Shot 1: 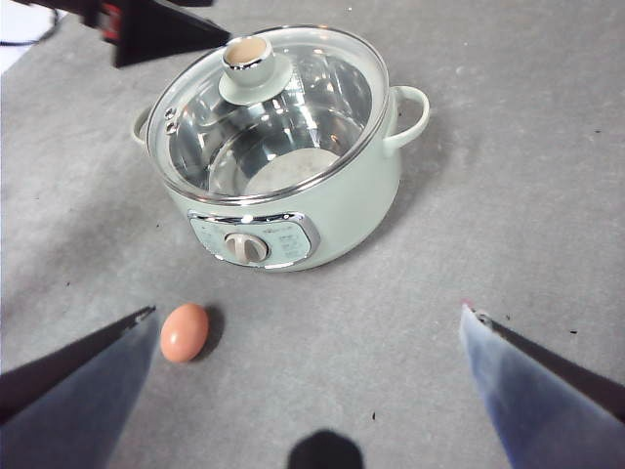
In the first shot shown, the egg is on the left.
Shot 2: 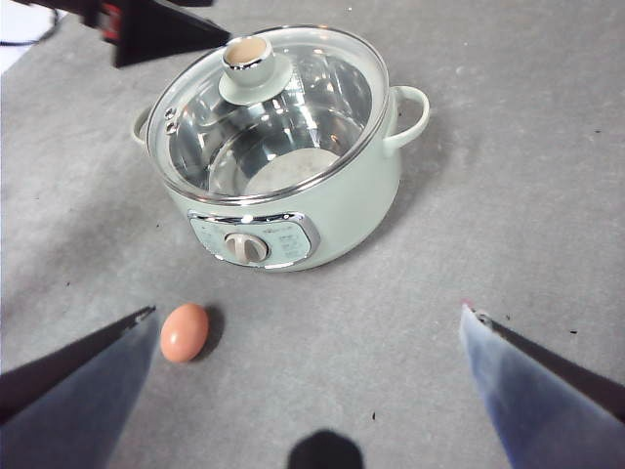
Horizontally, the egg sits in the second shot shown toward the left.
